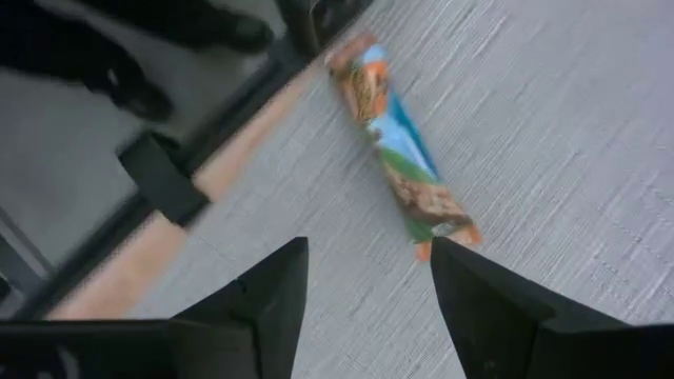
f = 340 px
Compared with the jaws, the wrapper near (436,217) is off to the right.
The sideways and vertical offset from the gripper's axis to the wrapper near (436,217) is 47 millimetres right and 29 millimetres down.
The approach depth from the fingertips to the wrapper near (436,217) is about 87 millimetres.
